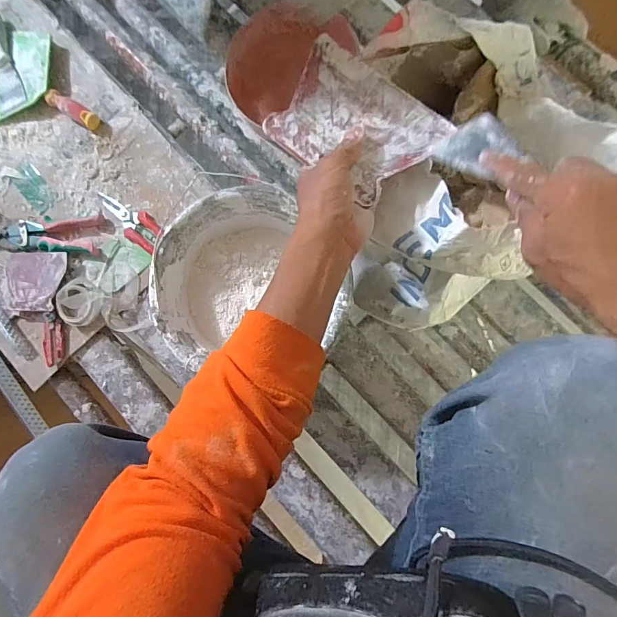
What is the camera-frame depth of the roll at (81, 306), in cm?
64.8
